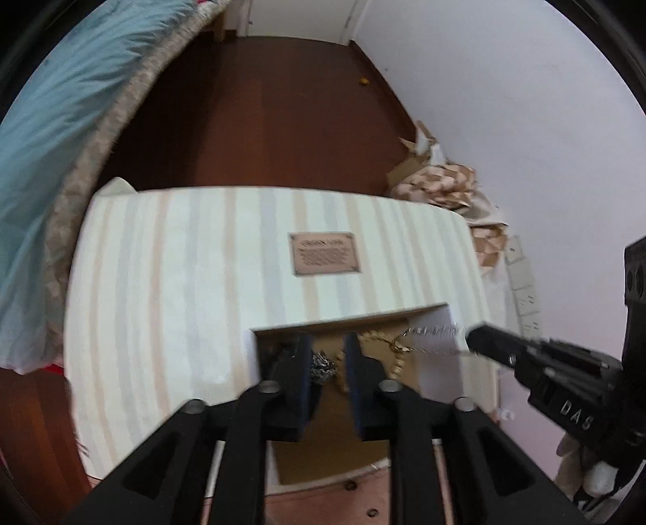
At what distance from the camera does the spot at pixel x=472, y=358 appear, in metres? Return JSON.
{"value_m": 0.281}

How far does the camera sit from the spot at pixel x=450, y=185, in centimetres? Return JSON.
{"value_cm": 61.9}

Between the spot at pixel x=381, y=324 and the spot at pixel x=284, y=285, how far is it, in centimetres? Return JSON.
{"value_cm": 11.0}

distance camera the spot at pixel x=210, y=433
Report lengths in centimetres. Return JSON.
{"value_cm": 6.0}

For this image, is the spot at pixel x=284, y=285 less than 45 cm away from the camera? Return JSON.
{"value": true}

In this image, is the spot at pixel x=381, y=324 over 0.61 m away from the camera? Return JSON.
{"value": false}

